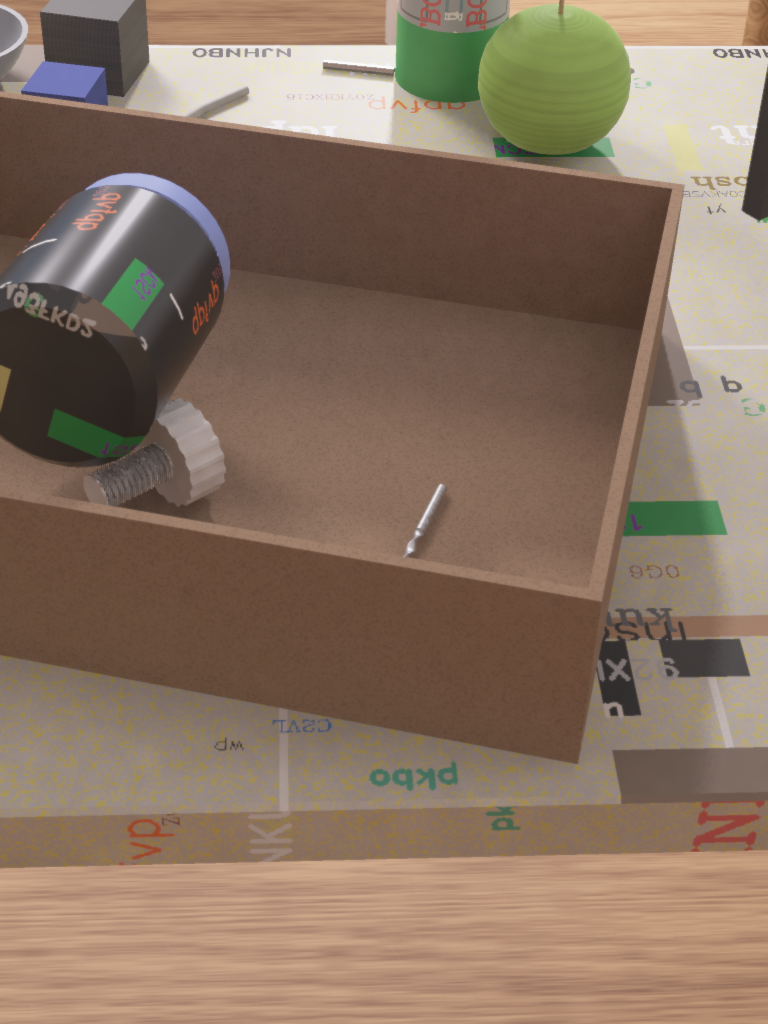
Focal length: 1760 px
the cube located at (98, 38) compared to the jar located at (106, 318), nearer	The jar
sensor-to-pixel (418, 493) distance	68.9 cm
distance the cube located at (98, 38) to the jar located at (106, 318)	36.8 cm
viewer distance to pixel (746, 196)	57.2 cm
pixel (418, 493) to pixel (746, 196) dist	18.3 cm
